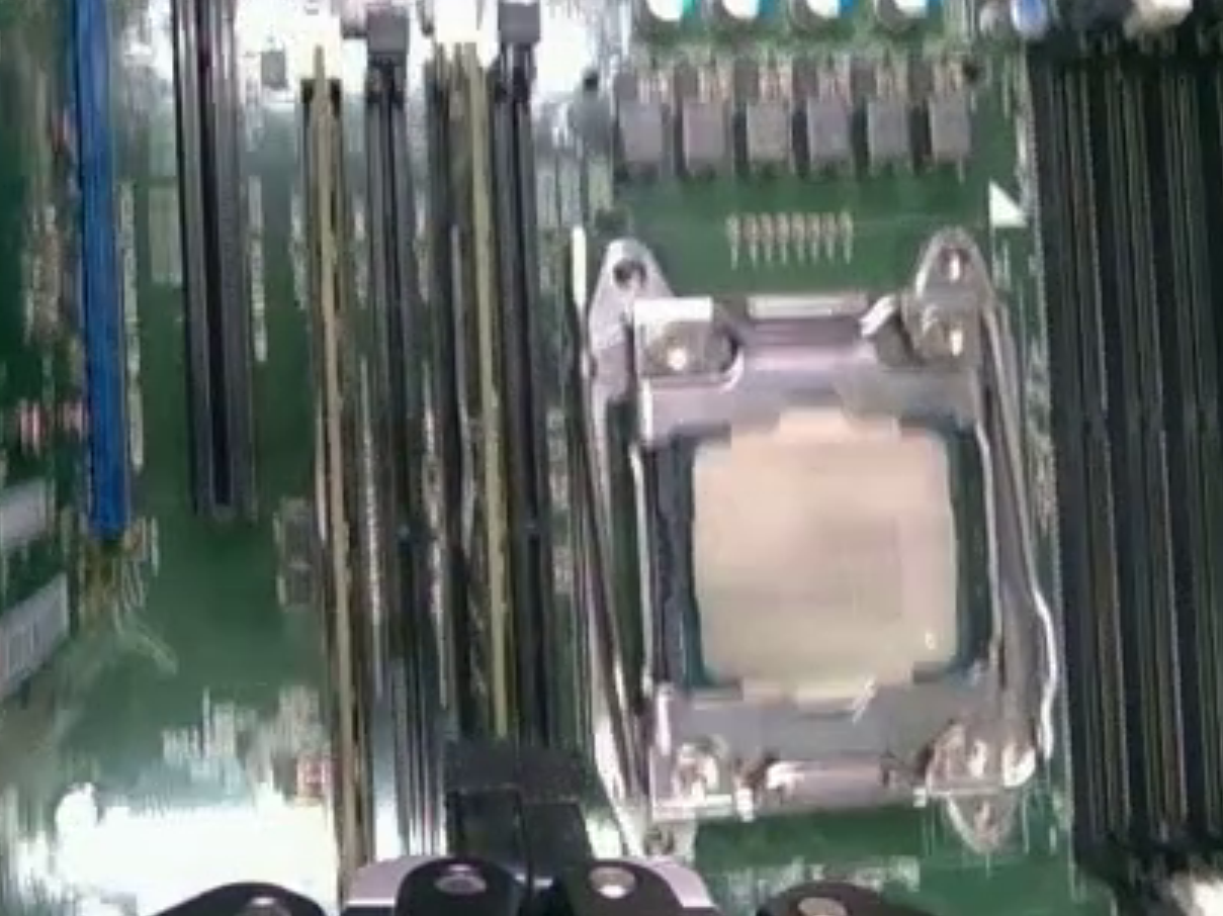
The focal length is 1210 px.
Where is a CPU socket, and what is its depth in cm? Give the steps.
Position in the image: (817, 550)
Opposite edges: (809, 296), (823, 809)
Size in pixels = sqrt((823 - 809)^2 + (809 - 296)^2) = 513 px
Real size: about 8.4 cm
Distance from the camera = focal length * real size / size in pixels = 1210 * 8.4 / 513 = 19.8 cm
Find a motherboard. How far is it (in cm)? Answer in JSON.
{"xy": [16, 596], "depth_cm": 14.1}
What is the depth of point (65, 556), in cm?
16.4
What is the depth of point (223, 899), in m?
0.10
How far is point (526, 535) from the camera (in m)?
0.20
